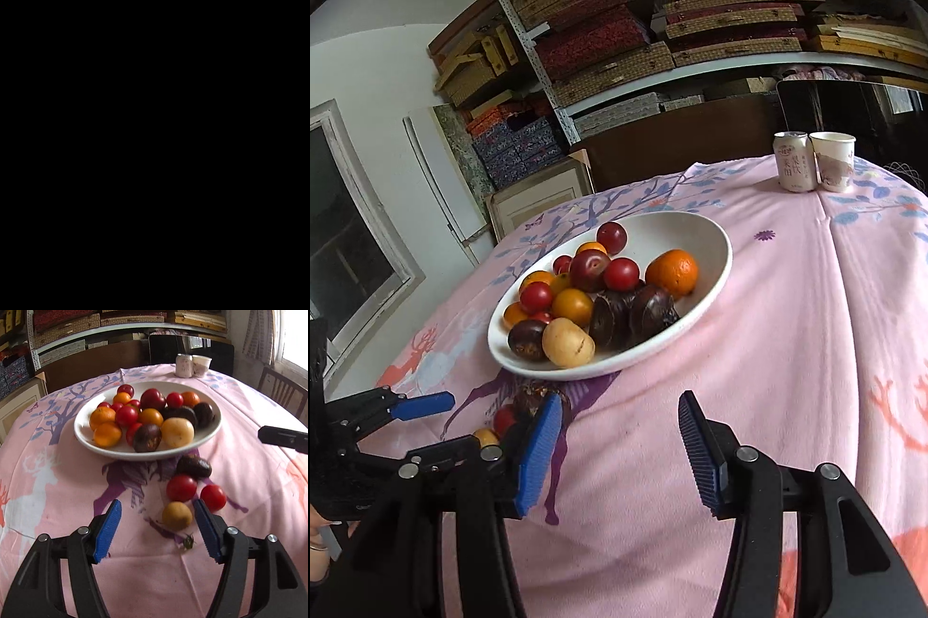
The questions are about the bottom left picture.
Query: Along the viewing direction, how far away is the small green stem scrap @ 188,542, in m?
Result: about 0.123 m
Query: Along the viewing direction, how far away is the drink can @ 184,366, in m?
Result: about 0.426 m
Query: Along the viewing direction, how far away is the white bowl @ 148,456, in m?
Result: about 0.156 m
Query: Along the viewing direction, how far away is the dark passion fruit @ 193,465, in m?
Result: about 0.149 m
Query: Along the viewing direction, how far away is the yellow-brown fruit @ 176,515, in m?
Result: about 0.125 m
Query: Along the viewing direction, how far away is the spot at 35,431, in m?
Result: about 0.271 m
